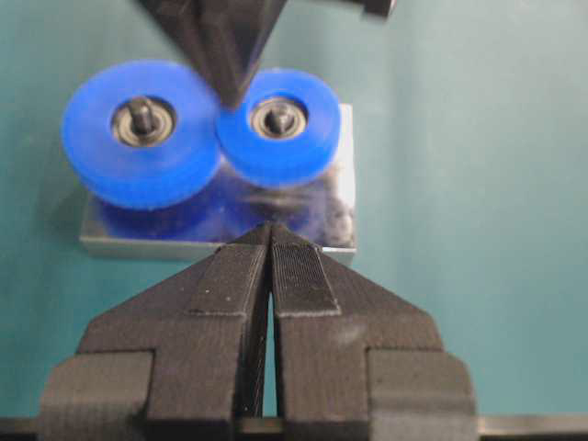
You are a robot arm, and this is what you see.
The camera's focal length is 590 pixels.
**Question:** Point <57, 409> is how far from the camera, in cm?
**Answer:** 9.5 cm.

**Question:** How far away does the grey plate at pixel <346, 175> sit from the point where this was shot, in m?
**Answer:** 0.328 m.

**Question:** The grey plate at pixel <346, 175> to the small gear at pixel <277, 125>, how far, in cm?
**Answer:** 6.3 cm.

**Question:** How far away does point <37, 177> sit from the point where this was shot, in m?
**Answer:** 0.345 m.

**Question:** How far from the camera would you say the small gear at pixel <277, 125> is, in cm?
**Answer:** 28.3 cm.

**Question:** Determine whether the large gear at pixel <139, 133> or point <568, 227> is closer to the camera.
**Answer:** The large gear at pixel <139, 133>.

